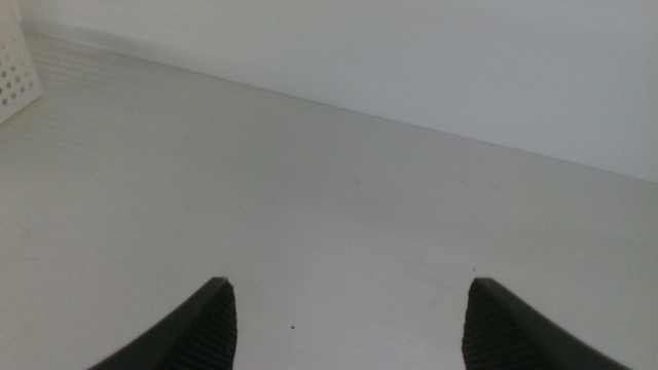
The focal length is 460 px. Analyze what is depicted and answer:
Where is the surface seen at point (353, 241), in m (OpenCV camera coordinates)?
(0.025, 0.059, 0.486)

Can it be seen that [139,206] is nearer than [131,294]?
No

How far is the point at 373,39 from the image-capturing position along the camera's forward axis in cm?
58.5

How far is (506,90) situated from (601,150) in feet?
0.456

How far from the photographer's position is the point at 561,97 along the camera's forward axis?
1.790ft

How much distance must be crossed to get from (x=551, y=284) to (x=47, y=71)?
2.437ft

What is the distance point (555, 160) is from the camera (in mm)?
592

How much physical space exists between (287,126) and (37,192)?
0.991 ft

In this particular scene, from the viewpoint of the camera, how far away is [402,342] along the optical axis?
405 millimetres

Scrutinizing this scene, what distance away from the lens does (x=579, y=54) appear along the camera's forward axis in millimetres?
508

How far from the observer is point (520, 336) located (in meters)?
0.089

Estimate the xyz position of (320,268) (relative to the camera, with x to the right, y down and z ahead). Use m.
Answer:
(-0.009, 0.083, 0.460)

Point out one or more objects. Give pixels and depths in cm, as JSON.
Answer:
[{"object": "basket", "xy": [15, 67], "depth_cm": 60.4}]

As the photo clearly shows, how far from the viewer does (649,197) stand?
1.791 feet

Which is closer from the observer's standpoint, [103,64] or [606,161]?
[606,161]

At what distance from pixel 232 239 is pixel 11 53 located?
0.392 metres

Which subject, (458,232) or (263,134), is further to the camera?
(263,134)

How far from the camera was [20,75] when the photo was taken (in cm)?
61.3
